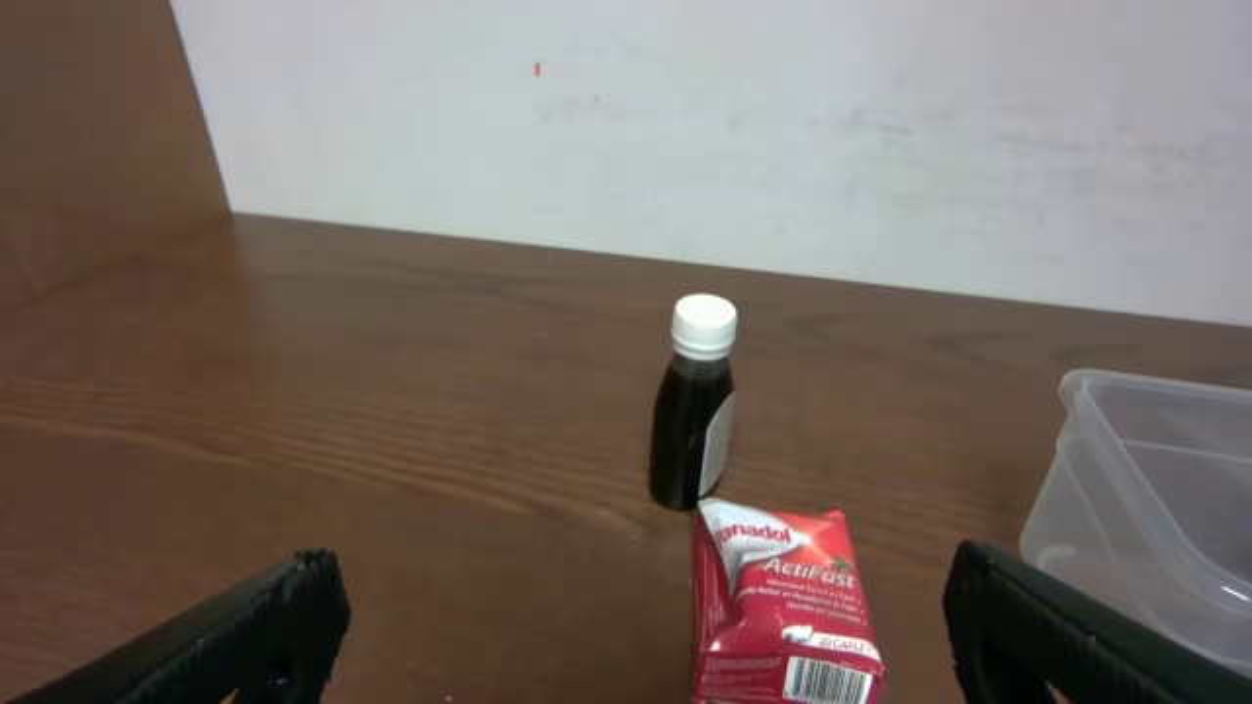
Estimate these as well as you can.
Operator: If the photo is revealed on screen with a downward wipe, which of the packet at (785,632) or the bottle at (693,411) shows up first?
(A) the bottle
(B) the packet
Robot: A
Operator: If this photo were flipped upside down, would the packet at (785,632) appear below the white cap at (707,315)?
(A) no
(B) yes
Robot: A
